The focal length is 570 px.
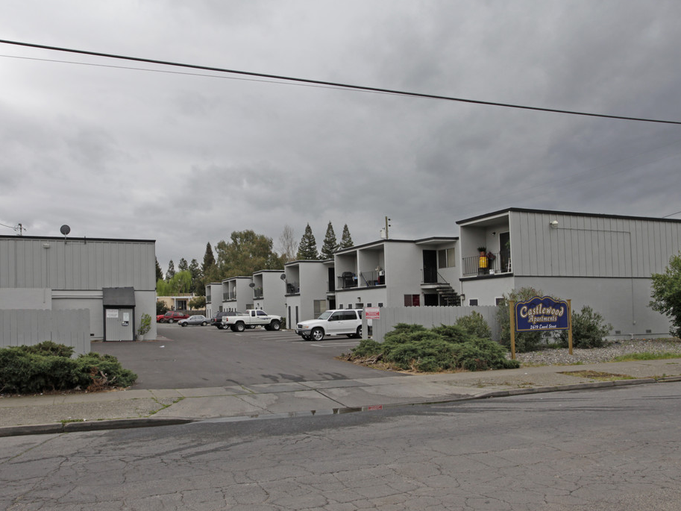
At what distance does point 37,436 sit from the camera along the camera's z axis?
8.83 m

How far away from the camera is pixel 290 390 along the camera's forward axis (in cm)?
1344

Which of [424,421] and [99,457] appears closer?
[99,457]

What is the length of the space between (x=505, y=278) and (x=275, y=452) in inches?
799

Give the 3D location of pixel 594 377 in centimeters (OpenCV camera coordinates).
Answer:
(659, 318, 1524)

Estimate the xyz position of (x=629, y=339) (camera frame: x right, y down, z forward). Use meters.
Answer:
(13.12, 3.86, 26.75)

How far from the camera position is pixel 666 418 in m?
9.53

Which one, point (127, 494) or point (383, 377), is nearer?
point (127, 494)

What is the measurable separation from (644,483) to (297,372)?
11.5m

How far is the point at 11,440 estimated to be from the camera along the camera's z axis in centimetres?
854

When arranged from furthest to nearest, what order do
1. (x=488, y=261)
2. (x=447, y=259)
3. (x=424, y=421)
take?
(x=447, y=259) > (x=488, y=261) > (x=424, y=421)

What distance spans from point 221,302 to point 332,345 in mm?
48751

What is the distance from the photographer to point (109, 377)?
12926 mm

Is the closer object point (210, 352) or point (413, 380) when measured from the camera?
point (413, 380)

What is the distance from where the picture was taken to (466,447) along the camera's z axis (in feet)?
25.2

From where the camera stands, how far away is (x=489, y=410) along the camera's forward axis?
1081 cm

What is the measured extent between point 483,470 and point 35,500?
4769mm

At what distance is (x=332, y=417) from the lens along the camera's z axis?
1034 cm

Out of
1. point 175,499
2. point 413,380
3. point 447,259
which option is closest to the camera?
point 175,499

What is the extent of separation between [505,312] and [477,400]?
10517mm

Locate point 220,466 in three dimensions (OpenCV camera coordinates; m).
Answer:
(-1.45, 2.54, 6.79)

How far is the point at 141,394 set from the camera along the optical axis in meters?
12.3

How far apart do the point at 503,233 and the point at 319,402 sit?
19503 millimetres
